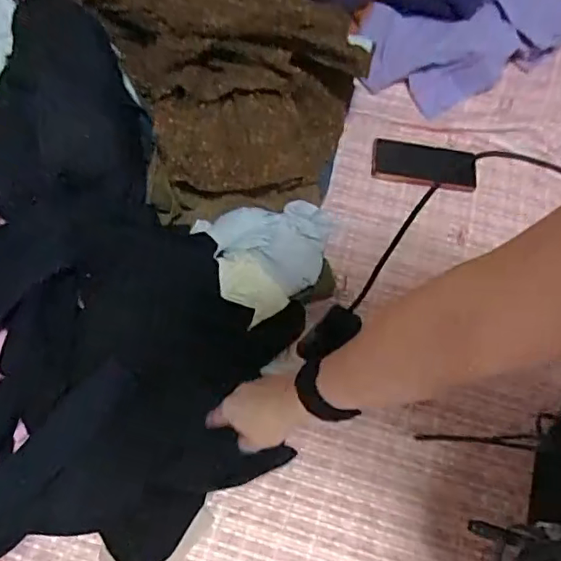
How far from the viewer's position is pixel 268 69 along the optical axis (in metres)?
0.699

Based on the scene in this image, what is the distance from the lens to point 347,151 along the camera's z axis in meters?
0.889

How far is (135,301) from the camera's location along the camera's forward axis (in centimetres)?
62.9

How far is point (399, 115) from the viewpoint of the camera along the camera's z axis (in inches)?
35.98

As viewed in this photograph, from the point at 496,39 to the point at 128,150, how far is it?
0.603 metres

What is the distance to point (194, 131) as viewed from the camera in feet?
2.209

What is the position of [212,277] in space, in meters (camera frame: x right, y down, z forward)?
(-0.085, -0.003, 0.684)

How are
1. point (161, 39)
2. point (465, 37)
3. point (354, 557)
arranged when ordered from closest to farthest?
point (354, 557)
point (161, 39)
point (465, 37)

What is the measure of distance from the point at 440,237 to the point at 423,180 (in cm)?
10.5

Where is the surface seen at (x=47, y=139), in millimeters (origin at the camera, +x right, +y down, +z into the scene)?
(-286, -172, 678)

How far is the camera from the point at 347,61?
718 millimetres

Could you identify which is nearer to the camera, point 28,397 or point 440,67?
point 28,397

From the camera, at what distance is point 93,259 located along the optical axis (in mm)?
624

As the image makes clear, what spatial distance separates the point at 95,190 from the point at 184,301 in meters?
0.176

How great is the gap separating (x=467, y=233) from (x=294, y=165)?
292mm

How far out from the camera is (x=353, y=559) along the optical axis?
59.6 centimetres

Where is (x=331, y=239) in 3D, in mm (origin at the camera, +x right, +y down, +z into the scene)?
(74, -59, 802)

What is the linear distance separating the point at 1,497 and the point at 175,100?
1.548ft

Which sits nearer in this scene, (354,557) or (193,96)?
(354,557)

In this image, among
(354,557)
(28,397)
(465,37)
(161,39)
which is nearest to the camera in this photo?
(28,397)

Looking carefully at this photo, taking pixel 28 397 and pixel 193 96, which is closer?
pixel 28 397

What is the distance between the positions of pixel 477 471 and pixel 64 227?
0.562 metres

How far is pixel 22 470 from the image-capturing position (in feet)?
1.719
